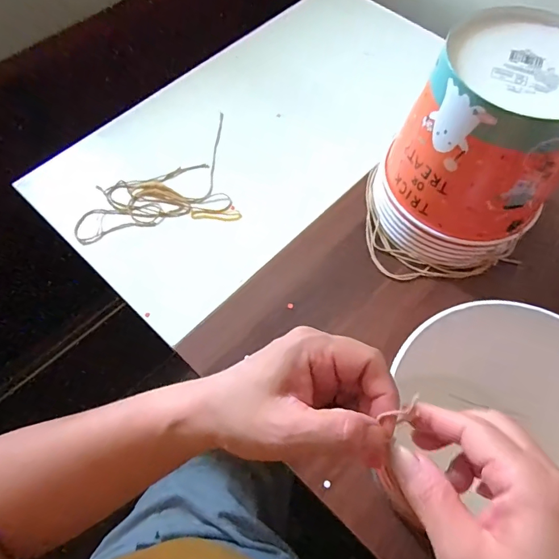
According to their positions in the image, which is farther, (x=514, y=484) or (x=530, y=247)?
(x=530, y=247)

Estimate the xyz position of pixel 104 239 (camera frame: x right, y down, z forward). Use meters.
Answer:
(-0.188, -0.042, 0.455)

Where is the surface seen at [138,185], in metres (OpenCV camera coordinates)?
(-0.159, -0.106, 0.484)

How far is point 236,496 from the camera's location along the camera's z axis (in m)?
0.506

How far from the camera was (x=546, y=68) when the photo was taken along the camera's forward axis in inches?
13.45

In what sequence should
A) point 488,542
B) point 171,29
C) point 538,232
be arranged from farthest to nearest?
point 171,29
point 538,232
point 488,542

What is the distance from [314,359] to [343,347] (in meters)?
0.017

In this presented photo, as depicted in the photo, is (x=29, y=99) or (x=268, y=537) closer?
(x=268, y=537)

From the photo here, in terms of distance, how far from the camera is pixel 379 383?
0.227 meters

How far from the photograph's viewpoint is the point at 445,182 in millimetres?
372

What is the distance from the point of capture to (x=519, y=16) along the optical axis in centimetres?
36.5

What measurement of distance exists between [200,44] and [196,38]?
14 mm

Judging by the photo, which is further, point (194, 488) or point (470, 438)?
point (194, 488)

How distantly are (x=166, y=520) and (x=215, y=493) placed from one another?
61mm

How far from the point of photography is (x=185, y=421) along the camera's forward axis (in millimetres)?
238

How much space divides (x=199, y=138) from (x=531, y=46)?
1.296 feet

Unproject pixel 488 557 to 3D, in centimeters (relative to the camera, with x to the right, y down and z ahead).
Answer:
(8.5, 11.3, 17.2)

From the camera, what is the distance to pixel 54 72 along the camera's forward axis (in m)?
0.691

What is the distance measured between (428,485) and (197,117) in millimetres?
530

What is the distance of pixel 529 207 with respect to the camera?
1.268 feet

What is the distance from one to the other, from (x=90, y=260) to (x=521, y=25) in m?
0.455

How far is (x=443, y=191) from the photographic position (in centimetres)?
37.9

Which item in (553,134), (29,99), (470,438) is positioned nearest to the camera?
(470,438)
